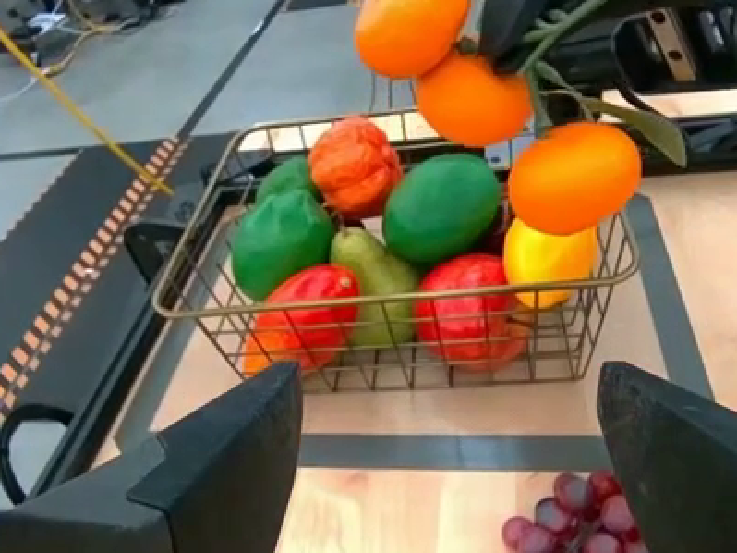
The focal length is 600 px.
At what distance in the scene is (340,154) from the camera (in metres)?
0.44

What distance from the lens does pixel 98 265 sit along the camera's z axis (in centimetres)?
211.9

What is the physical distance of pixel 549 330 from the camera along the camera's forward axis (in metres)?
0.44

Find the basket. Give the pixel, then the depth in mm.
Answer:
(409, 378), 427 mm

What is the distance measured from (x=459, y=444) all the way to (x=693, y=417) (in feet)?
1.06

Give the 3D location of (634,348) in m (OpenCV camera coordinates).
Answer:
(0.189, 0.051, 0.414)

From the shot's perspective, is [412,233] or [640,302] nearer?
[412,233]

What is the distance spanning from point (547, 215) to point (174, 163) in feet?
8.51

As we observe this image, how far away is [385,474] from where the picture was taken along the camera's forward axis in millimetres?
381

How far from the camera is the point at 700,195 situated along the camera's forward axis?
0.52 meters

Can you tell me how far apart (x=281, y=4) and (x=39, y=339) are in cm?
283.4

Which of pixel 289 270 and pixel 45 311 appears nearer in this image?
pixel 289 270

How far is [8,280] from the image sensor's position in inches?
85.39

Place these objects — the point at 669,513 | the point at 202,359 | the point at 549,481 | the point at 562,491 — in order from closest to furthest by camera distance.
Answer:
the point at 669,513 → the point at 562,491 → the point at 549,481 → the point at 202,359

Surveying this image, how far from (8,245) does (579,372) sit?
8.112ft

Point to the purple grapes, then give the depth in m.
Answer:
[584, 540], 0.295 m

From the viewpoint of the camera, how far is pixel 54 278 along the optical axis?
2.12m

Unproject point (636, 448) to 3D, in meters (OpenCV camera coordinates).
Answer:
(0.041, 0.027, 0.090)

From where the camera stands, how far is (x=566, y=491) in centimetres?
30.4
